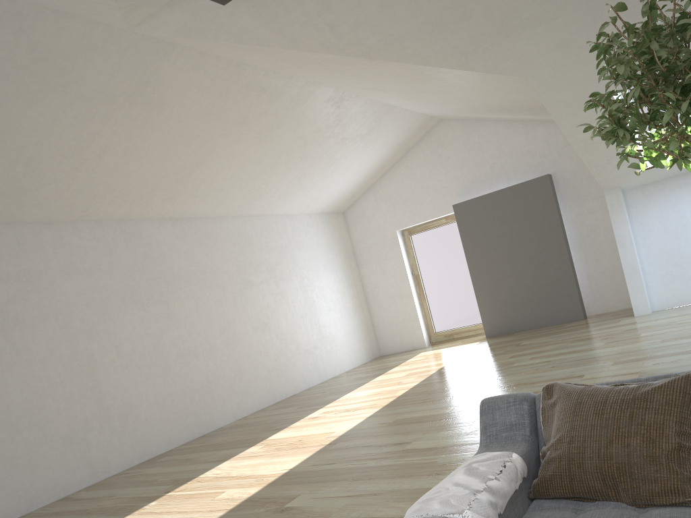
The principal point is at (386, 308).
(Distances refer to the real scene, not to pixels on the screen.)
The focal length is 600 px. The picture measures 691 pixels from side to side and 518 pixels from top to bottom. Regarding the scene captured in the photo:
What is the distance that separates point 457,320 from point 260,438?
5.15m

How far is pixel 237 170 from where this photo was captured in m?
7.64

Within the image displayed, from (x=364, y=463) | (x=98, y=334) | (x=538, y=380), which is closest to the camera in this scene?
(x=364, y=463)

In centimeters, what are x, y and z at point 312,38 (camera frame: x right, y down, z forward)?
(-62, -223, 496)

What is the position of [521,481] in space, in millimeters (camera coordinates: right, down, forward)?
(424, 544, 1880)

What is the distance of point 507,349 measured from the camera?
7986 mm

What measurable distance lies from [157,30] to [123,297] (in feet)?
10.5

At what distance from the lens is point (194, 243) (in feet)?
26.1

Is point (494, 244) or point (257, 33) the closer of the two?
point (257, 33)

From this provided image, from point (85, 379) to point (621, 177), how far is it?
673cm

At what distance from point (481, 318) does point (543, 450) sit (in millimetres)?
7909

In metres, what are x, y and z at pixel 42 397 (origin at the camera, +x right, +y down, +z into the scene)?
(-3.40, 0.88, 5.92)

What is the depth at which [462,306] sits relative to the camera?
10.5m

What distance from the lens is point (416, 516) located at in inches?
64.7

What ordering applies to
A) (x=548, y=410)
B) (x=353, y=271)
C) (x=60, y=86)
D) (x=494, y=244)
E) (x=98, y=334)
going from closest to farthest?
(x=548, y=410), (x=60, y=86), (x=98, y=334), (x=494, y=244), (x=353, y=271)

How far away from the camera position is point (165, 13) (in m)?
4.61

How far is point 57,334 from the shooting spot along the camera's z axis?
20.2ft

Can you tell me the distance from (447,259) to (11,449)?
7049 mm

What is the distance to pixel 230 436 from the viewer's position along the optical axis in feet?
22.5

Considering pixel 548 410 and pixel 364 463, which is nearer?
pixel 548 410

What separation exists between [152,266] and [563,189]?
5.99m

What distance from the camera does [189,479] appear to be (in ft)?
17.3

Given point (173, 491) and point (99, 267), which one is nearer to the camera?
point (173, 491)
